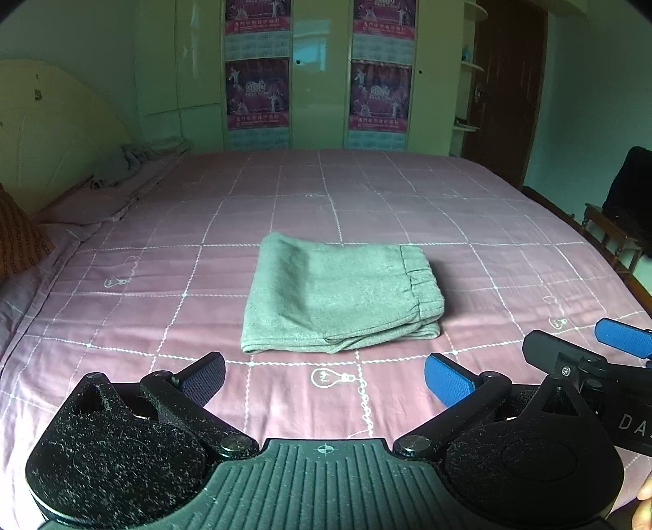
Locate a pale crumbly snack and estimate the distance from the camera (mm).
There isn't a pale crumbly snack in this view.

